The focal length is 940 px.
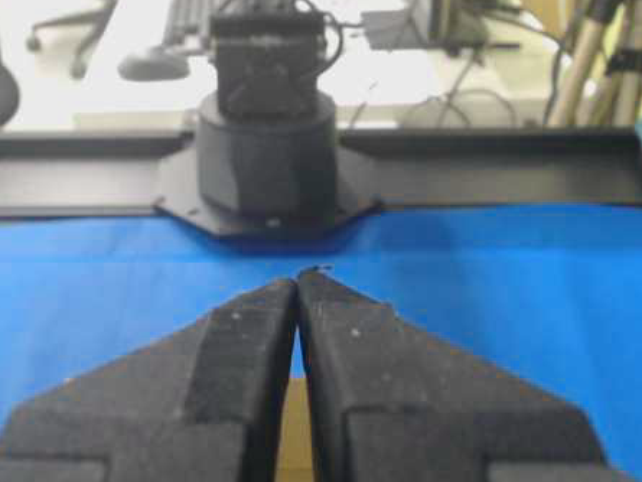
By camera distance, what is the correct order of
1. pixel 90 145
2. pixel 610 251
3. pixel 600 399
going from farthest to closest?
pixel 90 145 > pixel 610 251 > pixel 600 399

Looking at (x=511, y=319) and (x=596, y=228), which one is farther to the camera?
(x=596, y=228)

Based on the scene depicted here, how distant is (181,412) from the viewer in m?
0.093

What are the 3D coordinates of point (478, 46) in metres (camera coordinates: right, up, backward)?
(0.210, 0.260, -1.286)

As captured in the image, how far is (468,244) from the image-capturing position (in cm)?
75.1

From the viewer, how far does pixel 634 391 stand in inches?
23.33

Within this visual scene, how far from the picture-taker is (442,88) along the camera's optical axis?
3.751 feet

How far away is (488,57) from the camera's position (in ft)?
4.143

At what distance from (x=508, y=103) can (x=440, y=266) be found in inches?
17.63

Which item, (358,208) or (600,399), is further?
(358,208)

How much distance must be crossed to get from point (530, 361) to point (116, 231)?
35.4 centimetres

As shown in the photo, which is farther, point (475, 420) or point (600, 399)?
point (600, 399)

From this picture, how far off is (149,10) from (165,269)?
0.770 meters

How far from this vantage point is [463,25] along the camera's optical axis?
53.96 inches

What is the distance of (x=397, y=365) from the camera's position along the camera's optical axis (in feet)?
0.352

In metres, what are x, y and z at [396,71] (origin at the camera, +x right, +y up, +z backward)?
(0.094, 0.213, -1.197)

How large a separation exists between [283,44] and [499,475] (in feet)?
2.088

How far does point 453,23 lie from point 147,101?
0.517m

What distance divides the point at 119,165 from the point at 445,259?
0.340 metres

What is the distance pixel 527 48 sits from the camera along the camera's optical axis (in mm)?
1304

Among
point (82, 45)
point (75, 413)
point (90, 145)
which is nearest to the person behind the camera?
point (75, 413)

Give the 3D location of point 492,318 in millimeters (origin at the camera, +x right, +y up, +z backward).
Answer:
(119, -54, -660)

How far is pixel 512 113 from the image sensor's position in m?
1.088
